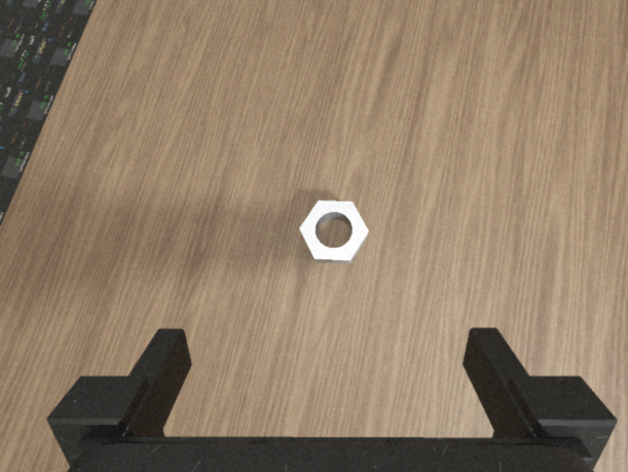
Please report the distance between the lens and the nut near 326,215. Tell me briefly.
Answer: Around 0.232m.
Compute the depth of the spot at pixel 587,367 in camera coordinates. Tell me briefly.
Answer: 0.213m, roughly.
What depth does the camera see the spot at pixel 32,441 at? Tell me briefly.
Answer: Roughly 0.234m.
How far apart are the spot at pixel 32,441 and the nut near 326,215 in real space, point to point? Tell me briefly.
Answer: About 0.247m.
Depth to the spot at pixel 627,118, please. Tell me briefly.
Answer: Maybe 0.243m.
